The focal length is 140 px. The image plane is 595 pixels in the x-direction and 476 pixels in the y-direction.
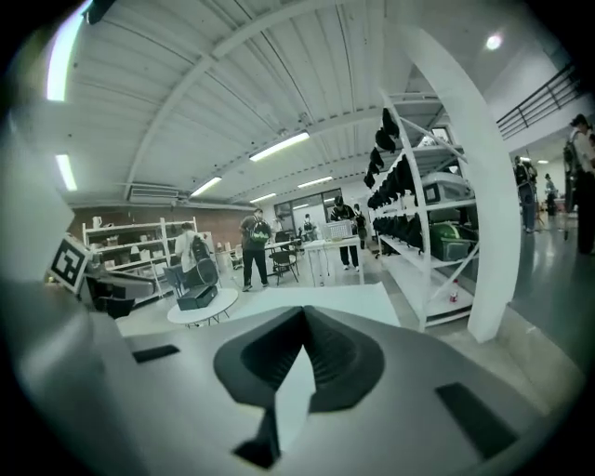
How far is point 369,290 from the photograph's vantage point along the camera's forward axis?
0.624 metres

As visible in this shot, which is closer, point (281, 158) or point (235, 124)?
point (235, 124)

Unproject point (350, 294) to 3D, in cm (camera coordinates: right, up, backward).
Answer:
(23.5, -28.4, -63.9)

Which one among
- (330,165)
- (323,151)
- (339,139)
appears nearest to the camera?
(339,139)

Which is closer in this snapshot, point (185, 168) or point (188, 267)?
point (188, 267)

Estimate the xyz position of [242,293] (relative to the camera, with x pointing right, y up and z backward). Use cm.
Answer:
(-122.0, -114.4, -256.4)

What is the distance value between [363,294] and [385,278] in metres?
1.840

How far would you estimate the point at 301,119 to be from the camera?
79.31 inches

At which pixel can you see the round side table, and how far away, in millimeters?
(187, 317), 572 millimeters

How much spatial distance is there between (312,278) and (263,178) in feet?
12.261

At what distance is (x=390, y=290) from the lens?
5.478 feet

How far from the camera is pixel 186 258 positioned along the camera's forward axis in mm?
1850

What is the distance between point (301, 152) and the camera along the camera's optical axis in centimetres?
318.8

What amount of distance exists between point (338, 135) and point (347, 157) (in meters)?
1.290

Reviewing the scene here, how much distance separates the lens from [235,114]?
158.2cm

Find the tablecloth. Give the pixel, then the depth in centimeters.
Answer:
(325, 297), 67.2 centimeters

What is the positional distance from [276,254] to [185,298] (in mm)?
2005

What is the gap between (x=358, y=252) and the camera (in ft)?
5.930

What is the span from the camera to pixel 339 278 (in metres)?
2.517
